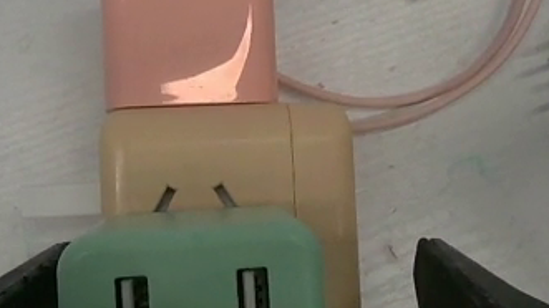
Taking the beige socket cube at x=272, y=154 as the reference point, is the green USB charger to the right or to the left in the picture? Left
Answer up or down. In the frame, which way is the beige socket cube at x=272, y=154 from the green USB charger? Up
